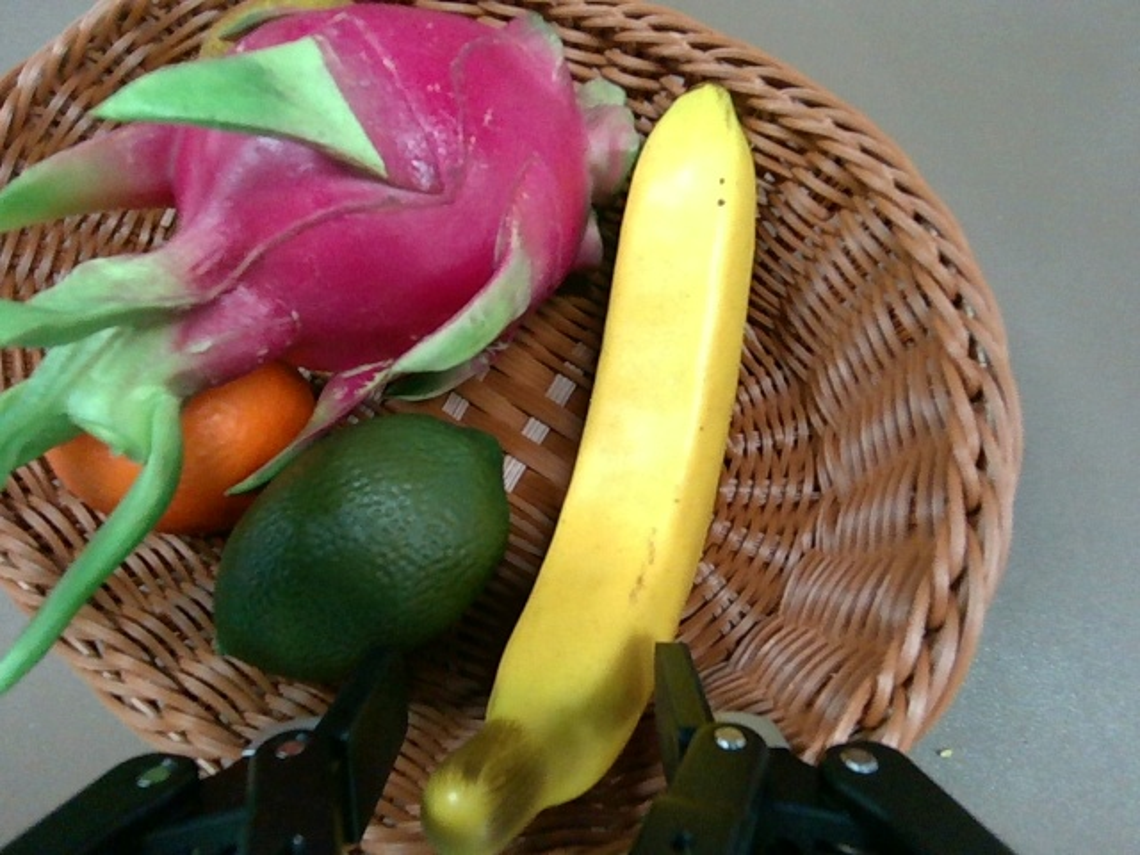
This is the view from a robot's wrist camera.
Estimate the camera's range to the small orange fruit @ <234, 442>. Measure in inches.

7.2

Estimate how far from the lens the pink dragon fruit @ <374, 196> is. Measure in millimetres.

157

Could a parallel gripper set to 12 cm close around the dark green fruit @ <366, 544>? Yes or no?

yes

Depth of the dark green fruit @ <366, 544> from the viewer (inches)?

6.5

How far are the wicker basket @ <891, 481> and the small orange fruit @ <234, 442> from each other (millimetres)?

170

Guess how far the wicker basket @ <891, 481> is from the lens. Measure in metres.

0.172

